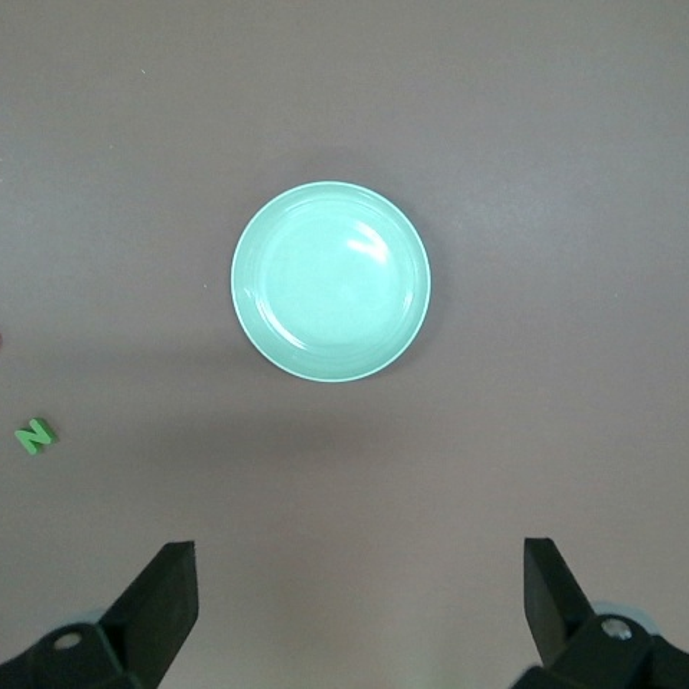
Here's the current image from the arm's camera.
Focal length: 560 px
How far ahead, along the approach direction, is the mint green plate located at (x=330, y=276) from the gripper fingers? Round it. about 17 in
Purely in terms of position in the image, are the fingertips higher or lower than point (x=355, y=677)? higher
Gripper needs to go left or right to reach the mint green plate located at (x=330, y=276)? left
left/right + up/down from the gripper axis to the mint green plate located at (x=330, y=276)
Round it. left by 2 in / up by 3 in
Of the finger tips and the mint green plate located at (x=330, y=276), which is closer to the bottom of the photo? the finger tips
